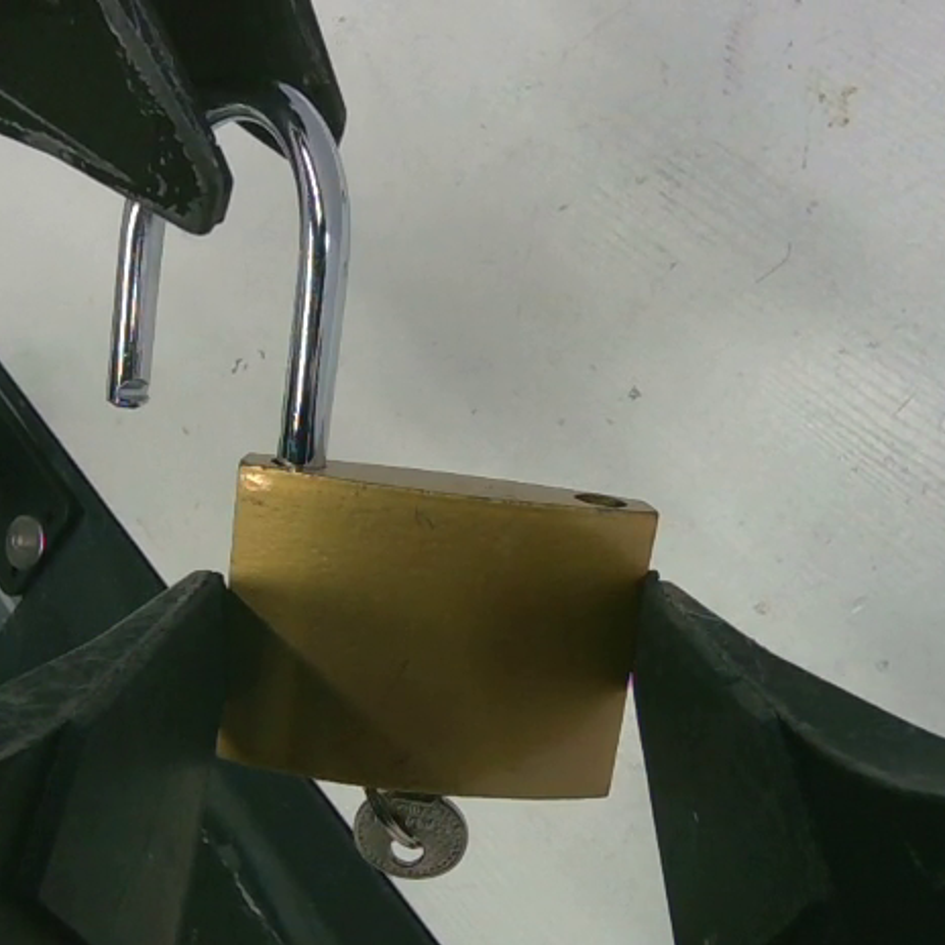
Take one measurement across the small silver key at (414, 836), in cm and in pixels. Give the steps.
Real size ≈ 2.1 cm
Opposite edges: (353, 830), (466, 842)
Apparent size = √((466 − 353)² + (842 − 830)²) = 114 px
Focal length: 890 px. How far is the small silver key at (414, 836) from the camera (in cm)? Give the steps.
Distance from the camera = focal length × real size ÷ apparent size = 890 × 2.1 ÷ 114 = 16.4 cm
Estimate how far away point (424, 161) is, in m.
0.40
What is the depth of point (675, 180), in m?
0.35
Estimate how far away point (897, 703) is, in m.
0.30
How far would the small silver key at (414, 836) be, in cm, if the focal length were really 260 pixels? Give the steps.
Distance from the camera = focal length × real size ÷ apparent size = 260 × 2.1 ÷ 114 = 4.8 cm
